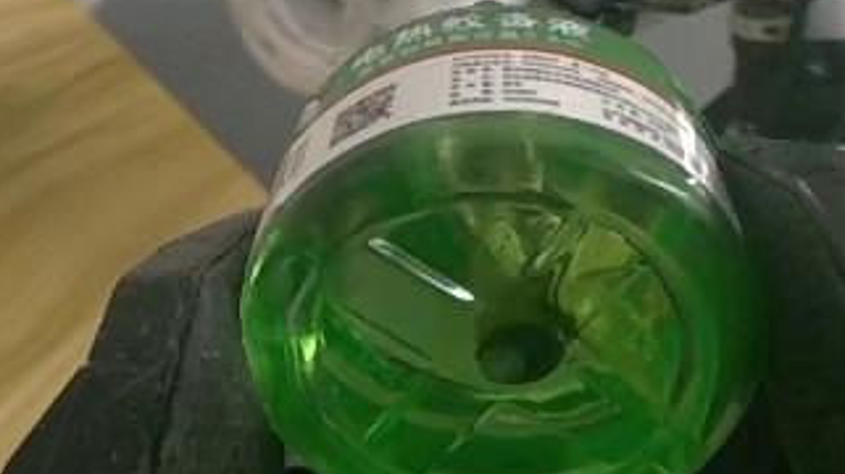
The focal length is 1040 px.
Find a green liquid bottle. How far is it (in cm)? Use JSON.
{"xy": [501, 314], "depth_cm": 8.7}
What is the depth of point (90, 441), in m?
0.066
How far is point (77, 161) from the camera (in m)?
0.483
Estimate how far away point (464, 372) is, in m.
0.090
